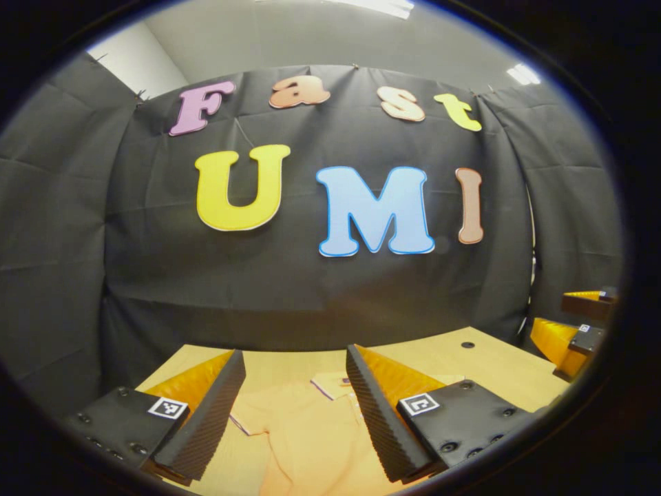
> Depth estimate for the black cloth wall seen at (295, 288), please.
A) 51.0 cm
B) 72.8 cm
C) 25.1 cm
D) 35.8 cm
B
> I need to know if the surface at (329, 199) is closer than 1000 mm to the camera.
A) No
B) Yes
B
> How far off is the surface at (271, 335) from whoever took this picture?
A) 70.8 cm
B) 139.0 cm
A
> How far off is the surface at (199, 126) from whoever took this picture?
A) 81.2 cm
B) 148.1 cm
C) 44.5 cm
A
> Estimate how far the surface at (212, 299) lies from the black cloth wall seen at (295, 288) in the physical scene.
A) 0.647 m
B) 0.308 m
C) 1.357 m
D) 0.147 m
B
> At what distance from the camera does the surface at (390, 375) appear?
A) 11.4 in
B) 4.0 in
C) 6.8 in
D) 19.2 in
B
